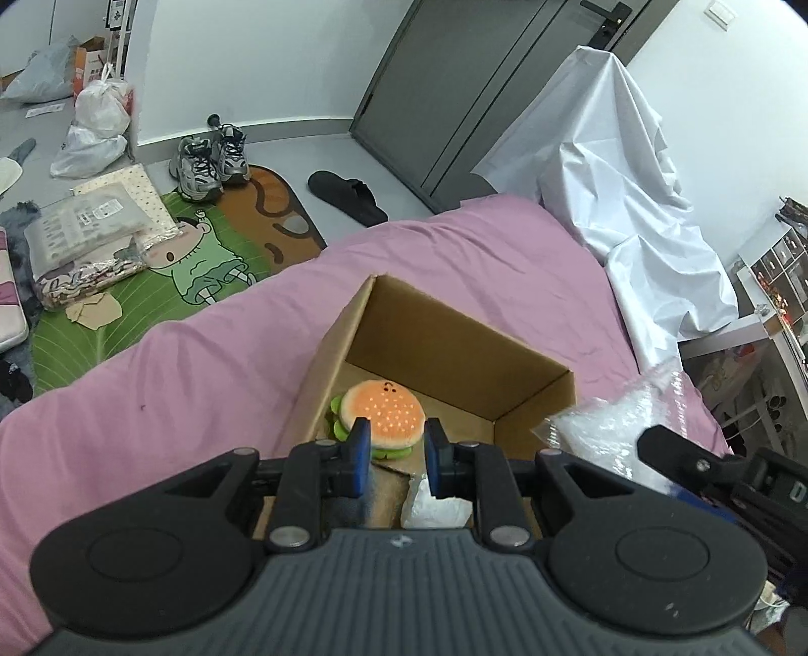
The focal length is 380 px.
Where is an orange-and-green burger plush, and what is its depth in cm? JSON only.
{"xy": [394, 411], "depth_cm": 23.4}
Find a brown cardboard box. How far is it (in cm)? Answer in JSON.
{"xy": [489, 388], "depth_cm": 26.6}
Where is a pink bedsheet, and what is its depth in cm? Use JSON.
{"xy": [208, 383], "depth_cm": 21.9}
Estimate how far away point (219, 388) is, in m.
0.221
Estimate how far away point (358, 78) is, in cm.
120.0
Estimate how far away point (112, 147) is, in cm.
72.7
